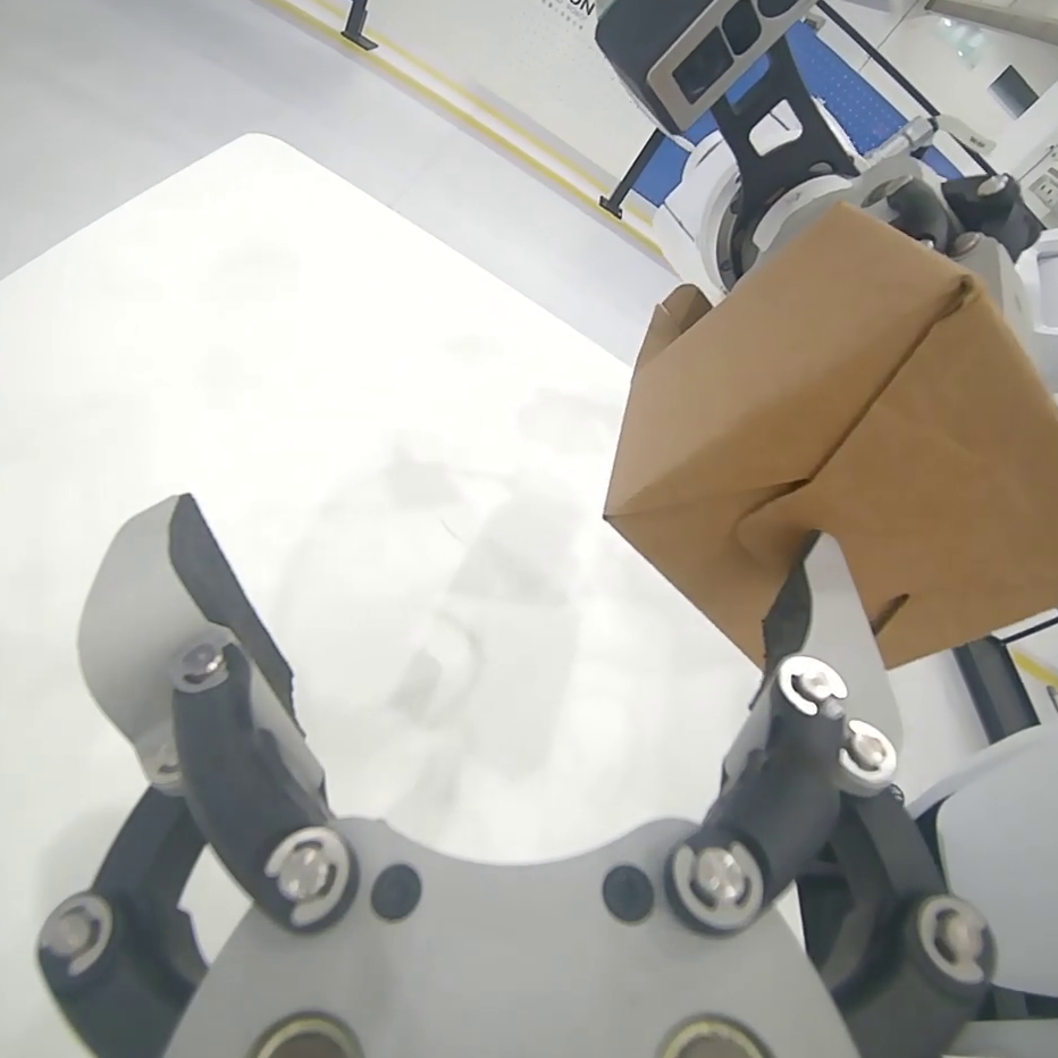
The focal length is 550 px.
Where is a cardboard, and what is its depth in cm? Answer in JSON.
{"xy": [857, 394], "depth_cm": 9.6}
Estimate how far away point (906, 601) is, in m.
0.120
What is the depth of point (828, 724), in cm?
7.9
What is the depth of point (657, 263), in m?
2.726
